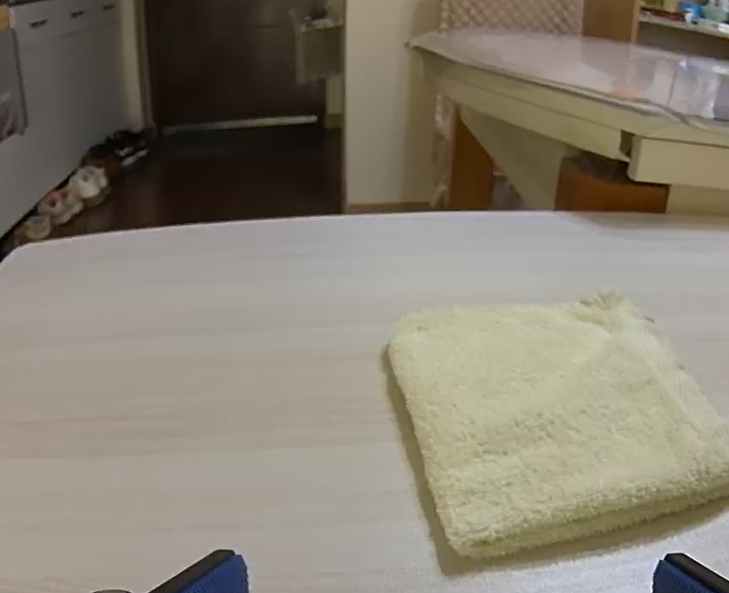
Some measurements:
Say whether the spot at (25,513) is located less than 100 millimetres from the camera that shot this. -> No
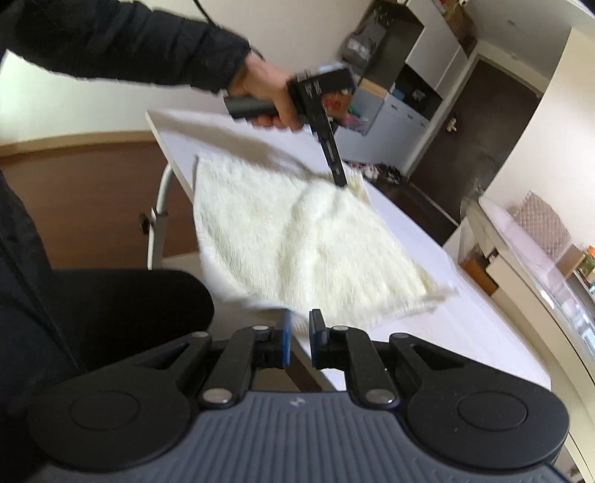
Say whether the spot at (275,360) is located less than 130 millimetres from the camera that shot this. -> Yes
